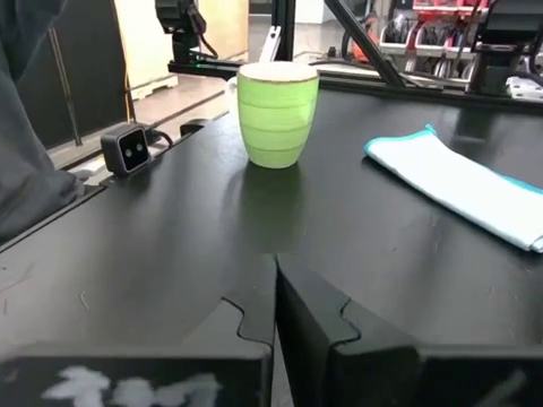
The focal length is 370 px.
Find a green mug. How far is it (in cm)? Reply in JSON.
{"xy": [272, 92], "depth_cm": 37.3}
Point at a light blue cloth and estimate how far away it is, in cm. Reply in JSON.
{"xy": [535, 216], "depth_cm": 30.9}
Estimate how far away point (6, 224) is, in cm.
38.2
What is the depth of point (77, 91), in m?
2.485
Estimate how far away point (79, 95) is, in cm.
251.0
